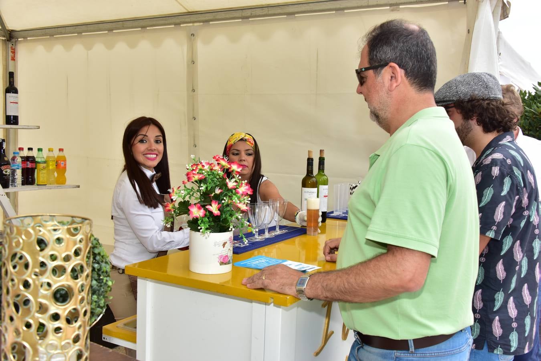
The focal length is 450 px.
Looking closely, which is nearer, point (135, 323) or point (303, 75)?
point (135, 323)

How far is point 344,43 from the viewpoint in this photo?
12.3 feet

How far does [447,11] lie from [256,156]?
71.4 inches

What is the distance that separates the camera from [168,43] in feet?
14.5

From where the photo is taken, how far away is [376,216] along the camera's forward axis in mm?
1105

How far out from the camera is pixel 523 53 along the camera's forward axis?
11.6 ft

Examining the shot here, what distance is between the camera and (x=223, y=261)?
64.2 inches

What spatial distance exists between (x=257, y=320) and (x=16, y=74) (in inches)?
199

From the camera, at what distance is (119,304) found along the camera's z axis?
96.1 inches

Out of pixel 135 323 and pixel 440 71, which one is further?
pixel 440 71

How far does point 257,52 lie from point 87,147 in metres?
2.28

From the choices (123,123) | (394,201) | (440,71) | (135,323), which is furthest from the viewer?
(123,123)

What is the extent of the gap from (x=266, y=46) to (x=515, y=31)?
90.7 inches

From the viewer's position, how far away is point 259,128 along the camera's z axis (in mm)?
4125

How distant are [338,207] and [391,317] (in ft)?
7.16

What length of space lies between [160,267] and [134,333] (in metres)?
0.37

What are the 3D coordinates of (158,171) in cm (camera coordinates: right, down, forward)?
(-73, -6, 295)

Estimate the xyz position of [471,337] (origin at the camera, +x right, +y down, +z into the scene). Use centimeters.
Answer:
(60, 47, 135)

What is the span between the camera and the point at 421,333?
117 cm

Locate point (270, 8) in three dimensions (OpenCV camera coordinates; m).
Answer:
(0.00, -1.48, 3.90)

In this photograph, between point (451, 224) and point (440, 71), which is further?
point (440, 71)

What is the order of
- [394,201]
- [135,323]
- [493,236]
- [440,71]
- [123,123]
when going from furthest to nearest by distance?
1. [123,123]
2. [440,71]
3. [135,323]
4. [493,236]
5. [394,201]

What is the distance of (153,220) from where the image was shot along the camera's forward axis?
245cm
